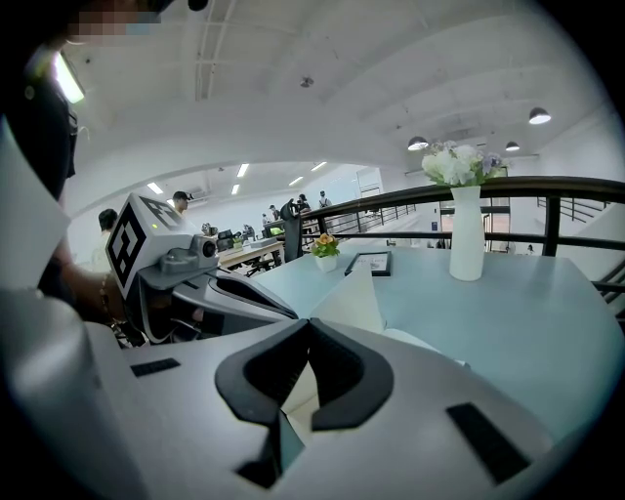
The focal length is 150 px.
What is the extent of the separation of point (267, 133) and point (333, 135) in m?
1.558

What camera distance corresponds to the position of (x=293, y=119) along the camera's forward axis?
7.833ft

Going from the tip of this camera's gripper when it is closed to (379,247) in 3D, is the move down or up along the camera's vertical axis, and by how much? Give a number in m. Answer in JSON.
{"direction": "up", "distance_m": 0.055}

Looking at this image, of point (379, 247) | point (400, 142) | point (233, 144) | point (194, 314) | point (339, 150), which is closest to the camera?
point (194, 314)

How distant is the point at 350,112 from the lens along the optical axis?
2801 mm

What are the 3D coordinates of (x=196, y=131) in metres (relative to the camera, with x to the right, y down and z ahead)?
(-1.879, -1.897, 1.652)

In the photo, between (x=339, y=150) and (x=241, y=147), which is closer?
(x=241, y=147)

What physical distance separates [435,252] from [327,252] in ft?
1.406

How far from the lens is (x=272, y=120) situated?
87.50 inches

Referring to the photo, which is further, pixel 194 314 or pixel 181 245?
pixel 181 245

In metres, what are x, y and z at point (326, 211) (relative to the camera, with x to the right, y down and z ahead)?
(0.110, -0.285, 1.130)

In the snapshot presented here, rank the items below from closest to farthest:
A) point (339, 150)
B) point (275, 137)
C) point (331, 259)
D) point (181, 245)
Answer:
1. point (181, 245)
2. point (331, 259)
3. point (275, 137)
4. point (339, 150)

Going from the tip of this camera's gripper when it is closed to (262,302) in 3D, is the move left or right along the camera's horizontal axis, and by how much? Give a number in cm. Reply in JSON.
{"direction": "left", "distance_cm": 4.3}

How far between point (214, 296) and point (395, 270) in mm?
498

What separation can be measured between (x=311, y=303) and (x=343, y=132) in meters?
4.005

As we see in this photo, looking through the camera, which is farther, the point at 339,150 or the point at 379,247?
the point at 339,150

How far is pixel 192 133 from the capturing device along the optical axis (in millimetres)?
1630

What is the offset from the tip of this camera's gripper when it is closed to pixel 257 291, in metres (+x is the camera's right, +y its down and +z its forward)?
(-0.049, -0.008, 0.037)

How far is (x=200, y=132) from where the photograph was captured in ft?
5.553

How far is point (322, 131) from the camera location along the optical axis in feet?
9.098

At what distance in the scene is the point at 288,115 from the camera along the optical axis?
2.316m

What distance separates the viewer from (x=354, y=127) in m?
3.048

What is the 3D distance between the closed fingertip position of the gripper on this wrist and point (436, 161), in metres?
0.429

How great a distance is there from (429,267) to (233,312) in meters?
0.535

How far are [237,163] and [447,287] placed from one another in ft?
9.813

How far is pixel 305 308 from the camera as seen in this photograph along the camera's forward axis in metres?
0.381

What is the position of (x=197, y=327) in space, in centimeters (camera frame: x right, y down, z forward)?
(-9.0, 6.3, 9.1)
